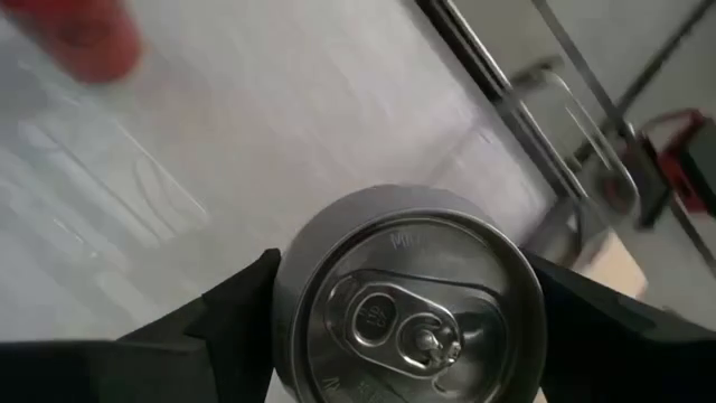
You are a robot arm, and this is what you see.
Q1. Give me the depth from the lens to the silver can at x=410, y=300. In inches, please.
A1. 3.2 inches.

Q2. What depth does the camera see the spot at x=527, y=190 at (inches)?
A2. 17.3 inches.

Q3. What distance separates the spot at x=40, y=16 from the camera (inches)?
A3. 7.7 inches.

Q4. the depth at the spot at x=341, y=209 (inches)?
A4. 3.5 inches.

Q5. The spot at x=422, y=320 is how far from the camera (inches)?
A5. 3.2 inches.

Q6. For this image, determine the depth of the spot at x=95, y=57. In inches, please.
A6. 9.8 inches.

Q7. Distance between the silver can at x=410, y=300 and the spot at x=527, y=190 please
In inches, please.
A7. 16.0 inches.

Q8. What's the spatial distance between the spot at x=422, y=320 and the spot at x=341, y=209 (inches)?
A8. 1.3 inches.

